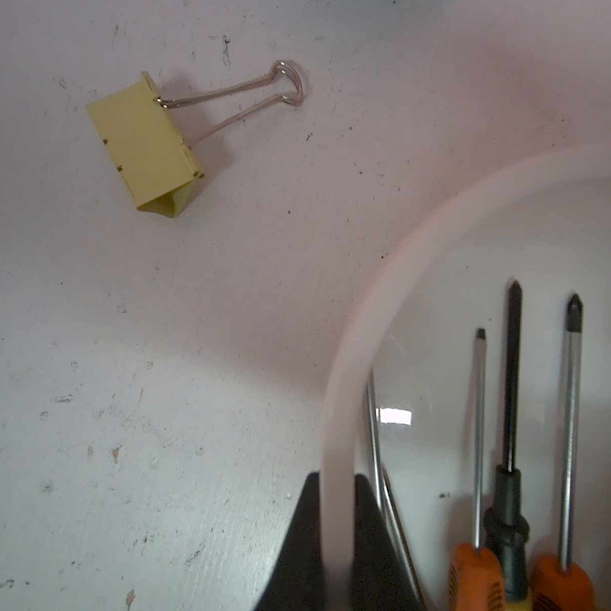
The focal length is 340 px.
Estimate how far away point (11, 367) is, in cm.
16.5
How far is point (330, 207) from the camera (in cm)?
17.4
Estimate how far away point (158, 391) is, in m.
0.166
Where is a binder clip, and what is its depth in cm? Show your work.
Location: (160, 170)
Opposite edges: (116, 169), (294, 64)
Size in the image = √((294 − 116)² + (169 − 64)²) = 207 px
Physical size ≈ 9.8 cm
Distance = focal length × physical size / size in the image = 340 × 9.8 / 207 = 16.1 cm
